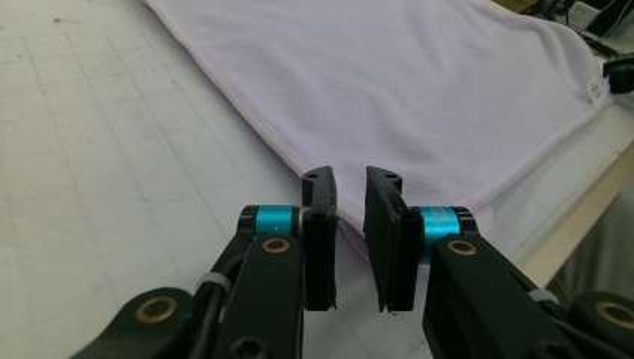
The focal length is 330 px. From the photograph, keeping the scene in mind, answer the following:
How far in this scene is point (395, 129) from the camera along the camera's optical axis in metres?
0.187

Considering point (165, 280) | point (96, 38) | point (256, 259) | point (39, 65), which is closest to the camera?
point (256, 259)

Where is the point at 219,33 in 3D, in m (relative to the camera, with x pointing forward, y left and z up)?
(0.215, 0.065, 0.097)

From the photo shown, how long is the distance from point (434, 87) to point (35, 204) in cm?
22.9

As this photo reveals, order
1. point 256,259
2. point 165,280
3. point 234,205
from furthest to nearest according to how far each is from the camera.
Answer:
point 234,205 → point 165,280 → point 256,259

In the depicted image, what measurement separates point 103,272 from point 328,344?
78 millimetres

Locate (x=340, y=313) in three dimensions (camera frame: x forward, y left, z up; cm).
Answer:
(11.5, -0.8, -4.8)

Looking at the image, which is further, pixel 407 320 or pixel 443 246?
pixel 407 320

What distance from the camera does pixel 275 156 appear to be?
15.9cm

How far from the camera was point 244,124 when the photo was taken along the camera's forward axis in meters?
0.170

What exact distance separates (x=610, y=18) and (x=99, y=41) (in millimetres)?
3399

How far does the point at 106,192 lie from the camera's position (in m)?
0.126

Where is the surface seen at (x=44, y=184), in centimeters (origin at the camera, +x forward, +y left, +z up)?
(12.3, 10.4, -0.2)

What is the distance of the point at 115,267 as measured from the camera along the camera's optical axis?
0.109m

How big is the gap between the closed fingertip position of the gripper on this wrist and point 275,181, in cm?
4.6

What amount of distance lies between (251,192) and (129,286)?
0.057 meters

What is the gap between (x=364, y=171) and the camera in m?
0.162

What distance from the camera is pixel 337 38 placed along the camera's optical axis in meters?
0.244

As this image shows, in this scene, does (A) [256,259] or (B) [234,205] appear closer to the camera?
(A) [256,259]

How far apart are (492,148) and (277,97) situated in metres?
0.134

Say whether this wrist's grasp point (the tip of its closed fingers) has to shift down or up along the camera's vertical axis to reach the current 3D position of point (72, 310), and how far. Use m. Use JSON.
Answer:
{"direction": "down", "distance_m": 0.032}

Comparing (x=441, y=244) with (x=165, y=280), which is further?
(x=165, y=280)

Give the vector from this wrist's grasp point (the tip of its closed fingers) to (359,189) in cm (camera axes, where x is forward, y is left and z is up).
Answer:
(3.5, -1.0, 0.3)

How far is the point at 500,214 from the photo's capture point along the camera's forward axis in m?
0.166

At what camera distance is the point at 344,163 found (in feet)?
0.533

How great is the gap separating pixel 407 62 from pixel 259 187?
163 mm

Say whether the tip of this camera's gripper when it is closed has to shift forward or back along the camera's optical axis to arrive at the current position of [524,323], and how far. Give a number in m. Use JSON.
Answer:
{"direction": "back", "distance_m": 0.063}
